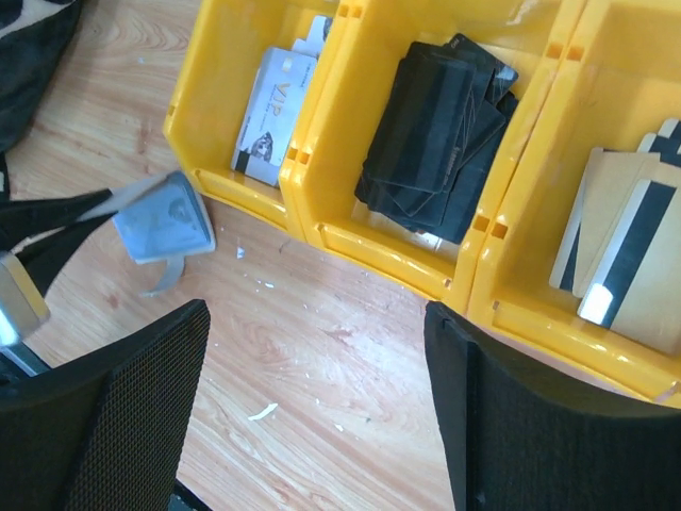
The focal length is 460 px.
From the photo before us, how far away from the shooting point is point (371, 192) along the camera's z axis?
32.1 cm

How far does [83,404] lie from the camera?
75 mm

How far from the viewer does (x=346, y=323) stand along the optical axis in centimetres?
34.9

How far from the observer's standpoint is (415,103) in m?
0.31

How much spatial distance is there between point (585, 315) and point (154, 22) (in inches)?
17.99

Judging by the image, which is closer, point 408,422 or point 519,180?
point 519,180

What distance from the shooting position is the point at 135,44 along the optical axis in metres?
0.46

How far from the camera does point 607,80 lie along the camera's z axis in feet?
0.88

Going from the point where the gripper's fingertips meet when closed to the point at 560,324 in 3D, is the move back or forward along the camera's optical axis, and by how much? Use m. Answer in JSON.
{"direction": "forward", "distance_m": 0.096}

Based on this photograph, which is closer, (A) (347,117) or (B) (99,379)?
(B) (99,379)

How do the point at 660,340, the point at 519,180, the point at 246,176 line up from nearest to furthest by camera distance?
the point at 519,180 < the point at 660,340 < the point at 246,176

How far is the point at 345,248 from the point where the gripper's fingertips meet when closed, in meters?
0.16

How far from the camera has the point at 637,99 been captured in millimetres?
263

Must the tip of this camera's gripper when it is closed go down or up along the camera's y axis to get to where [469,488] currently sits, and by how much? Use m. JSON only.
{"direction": "down", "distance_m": 0.033}

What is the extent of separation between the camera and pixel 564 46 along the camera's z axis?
0.21 meters

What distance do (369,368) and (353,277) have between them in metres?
0.07

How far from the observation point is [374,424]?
0.34 meters

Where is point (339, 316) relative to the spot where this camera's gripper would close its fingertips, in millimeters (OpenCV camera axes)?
(8, 28, 202)

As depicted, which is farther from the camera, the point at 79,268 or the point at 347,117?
the point at 79,268

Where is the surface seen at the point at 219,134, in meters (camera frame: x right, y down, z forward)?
(-0.097, -0.097, 0.366)

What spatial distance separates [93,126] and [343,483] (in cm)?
43.4

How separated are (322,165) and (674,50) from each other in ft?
0.62

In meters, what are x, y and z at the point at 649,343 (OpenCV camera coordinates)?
(0.172, 0.049, 0.255)

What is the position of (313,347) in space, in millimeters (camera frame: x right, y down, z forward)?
(-21, 72, 361)

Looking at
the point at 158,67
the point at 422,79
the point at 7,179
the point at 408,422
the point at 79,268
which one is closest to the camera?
the point at 422,79

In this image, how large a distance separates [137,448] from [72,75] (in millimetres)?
538

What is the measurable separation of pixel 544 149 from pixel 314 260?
0.635 ft
